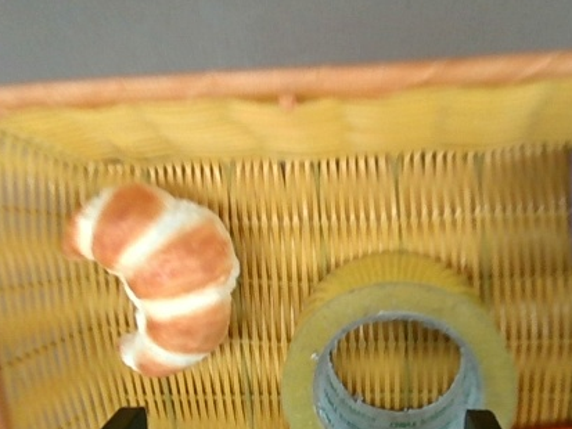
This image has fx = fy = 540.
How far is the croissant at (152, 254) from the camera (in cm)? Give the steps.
Real size ≈ 9.5 cm
Edges: (116, 186), (206, 355)
Apparent size = √((206 - 116)² + (355 - 186)²) = 191 px
Distance = focal length × real size / apparent size = 540 × 9.5 / 191 = 26.9 cm
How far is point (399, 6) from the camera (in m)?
0.271
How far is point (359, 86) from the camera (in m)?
0.222
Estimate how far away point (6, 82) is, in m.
0.292
